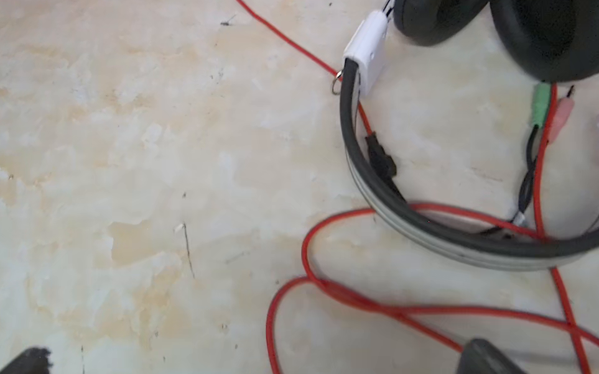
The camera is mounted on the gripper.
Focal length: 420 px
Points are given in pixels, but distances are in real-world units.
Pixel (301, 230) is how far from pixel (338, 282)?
Roughly 3.6 cm.
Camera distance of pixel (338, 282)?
The depth is 25.0 cm.
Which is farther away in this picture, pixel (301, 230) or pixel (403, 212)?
pixel (301, 230)
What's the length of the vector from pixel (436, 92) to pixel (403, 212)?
That's roughly 11.4 cm.
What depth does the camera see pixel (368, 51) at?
Roughly 25.2 cm from the viewpoint.
